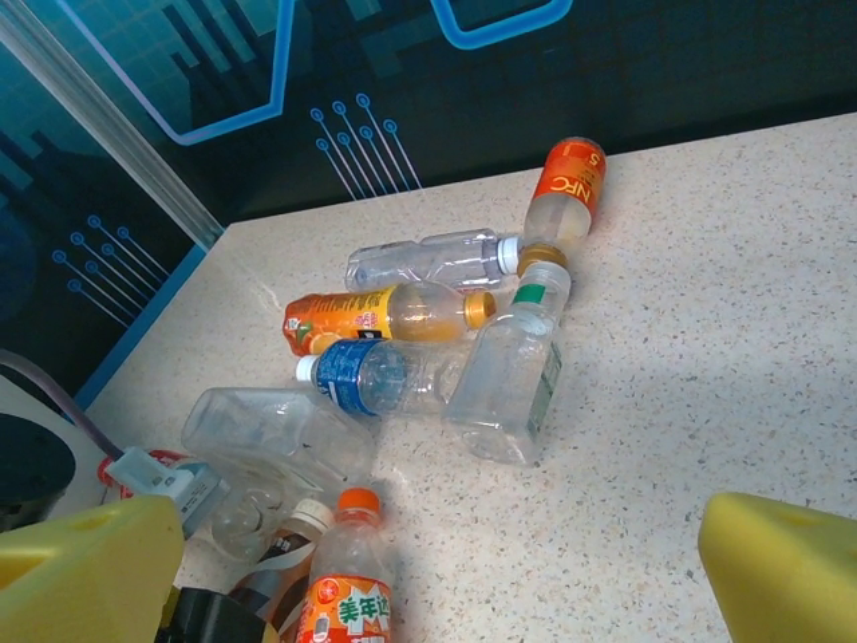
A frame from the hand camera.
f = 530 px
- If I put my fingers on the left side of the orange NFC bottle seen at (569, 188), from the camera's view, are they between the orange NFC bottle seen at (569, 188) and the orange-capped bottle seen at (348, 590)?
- Yes
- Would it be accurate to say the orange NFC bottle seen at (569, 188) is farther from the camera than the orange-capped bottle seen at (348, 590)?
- Yes
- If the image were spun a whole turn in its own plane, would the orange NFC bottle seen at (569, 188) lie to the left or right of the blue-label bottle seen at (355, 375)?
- Right
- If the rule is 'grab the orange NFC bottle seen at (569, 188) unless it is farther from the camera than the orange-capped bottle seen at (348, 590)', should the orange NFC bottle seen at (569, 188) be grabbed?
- No
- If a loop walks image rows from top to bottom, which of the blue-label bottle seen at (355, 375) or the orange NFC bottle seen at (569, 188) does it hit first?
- The orange NFC bottle
